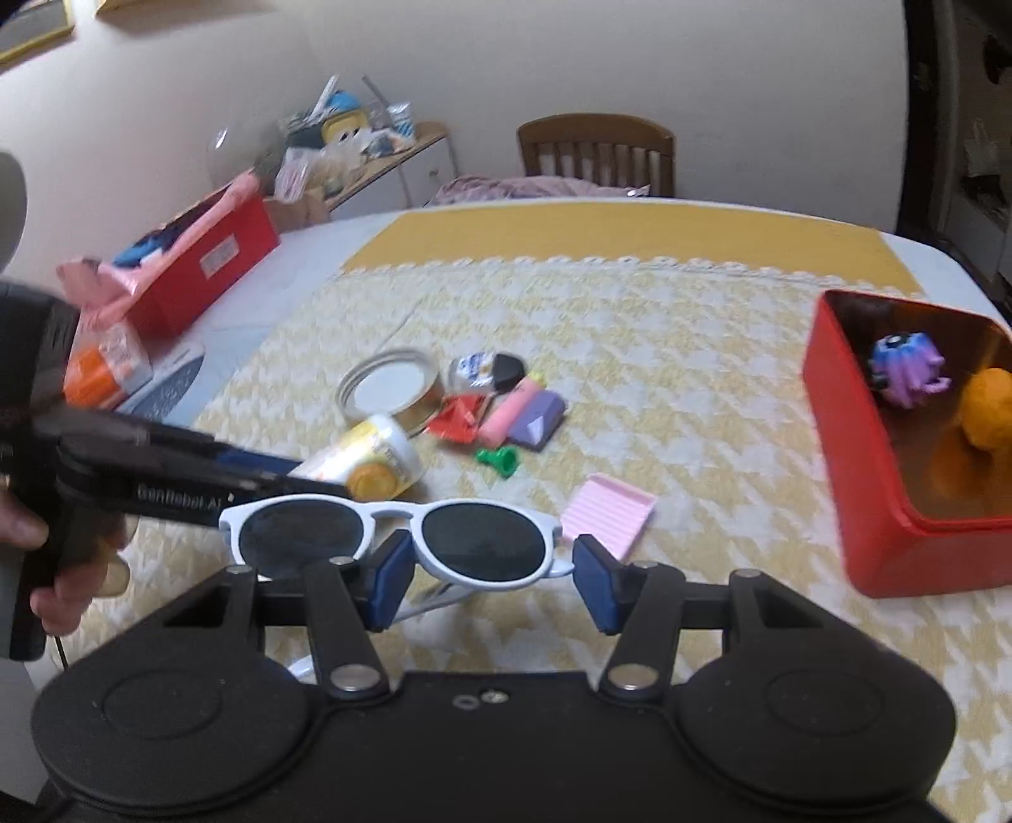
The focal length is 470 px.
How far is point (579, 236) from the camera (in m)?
0.476
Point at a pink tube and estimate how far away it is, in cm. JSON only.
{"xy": [493, 432], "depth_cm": 28.0}
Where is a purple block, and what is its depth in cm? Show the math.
Position in the image: (539, 418)
Edge pixels: (520, 445), (556, 394)
Size in the image = √((556 - 520)² + (445 - 394)²) = 62 px
Actual size ≈ 3.8 cm
Distance from the camera = focal length × actual size / size in the image = 470 × 3.8 / 62 = 28.8 cm
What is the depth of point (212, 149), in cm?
70.7
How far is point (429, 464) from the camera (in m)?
0.290
